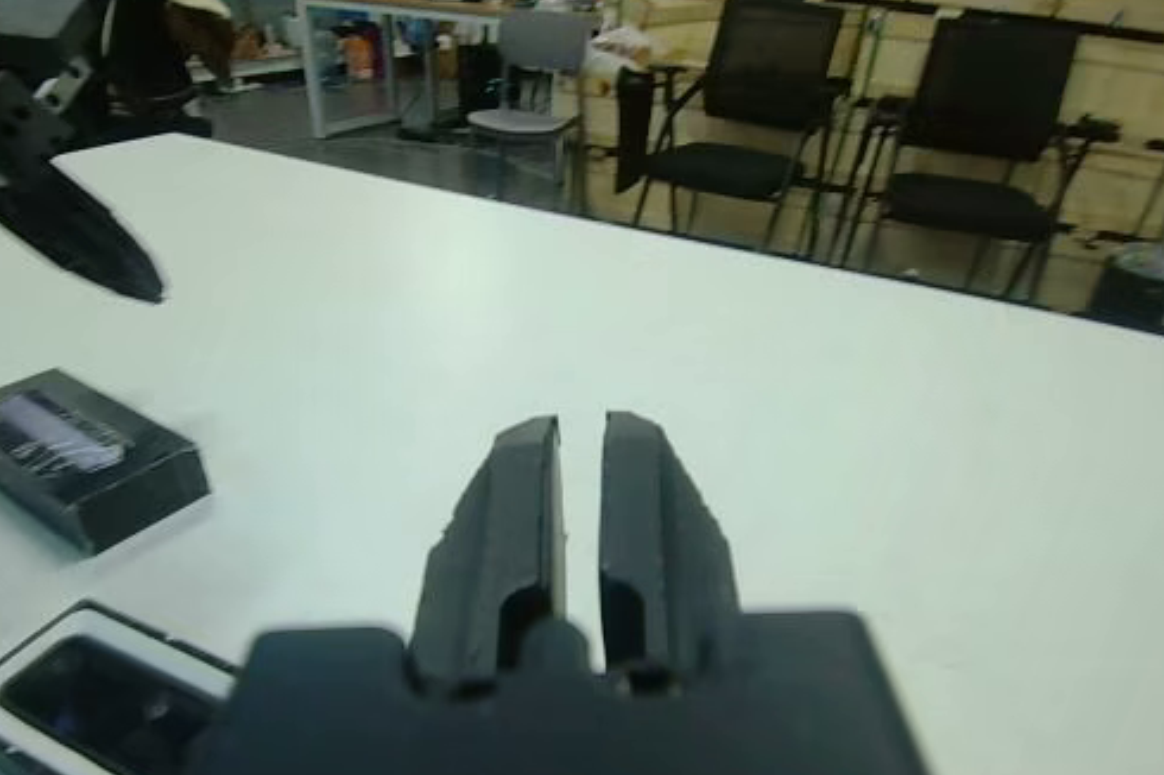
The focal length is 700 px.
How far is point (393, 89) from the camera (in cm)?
455.3
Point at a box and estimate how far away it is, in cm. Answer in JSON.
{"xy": [96, 469], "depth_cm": 27.8}
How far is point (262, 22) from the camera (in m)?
4.518
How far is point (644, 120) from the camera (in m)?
2.453
